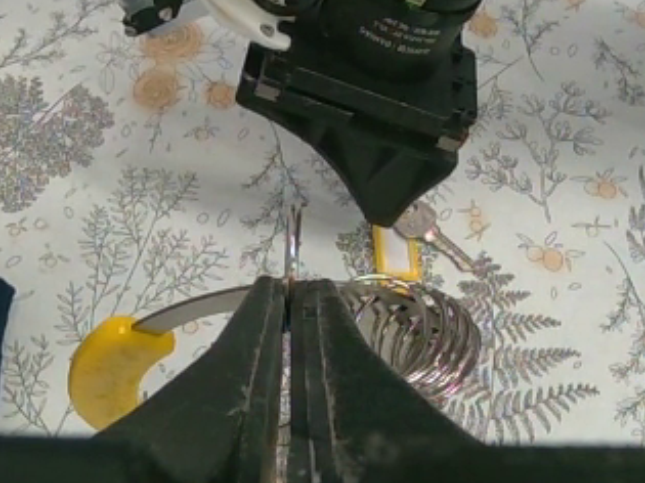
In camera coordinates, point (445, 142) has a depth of 34.0 centimetres.
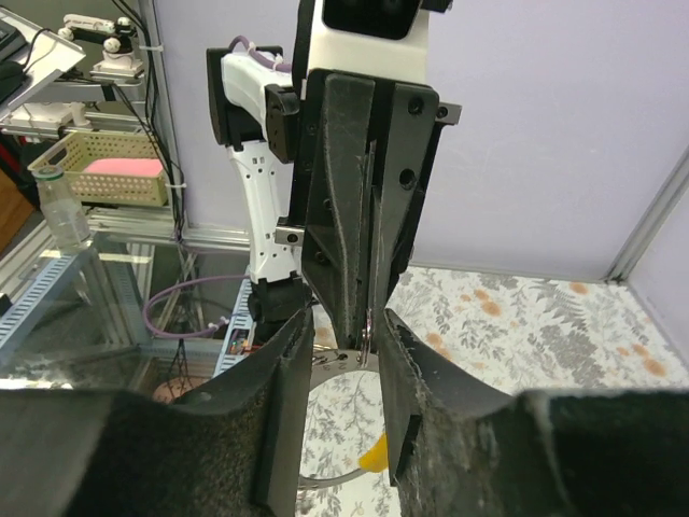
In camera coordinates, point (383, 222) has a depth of 18.3 centimetres.
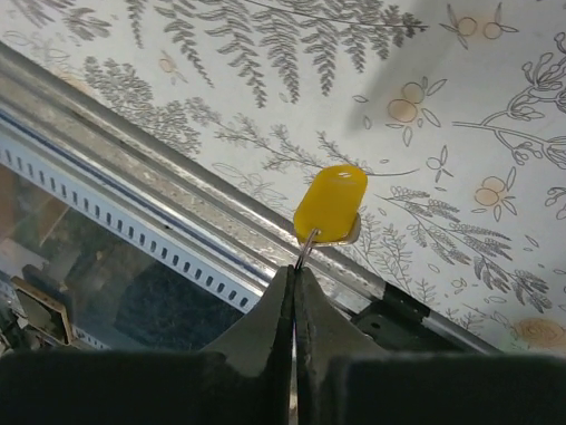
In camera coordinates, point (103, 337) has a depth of 61.7 centimetres.
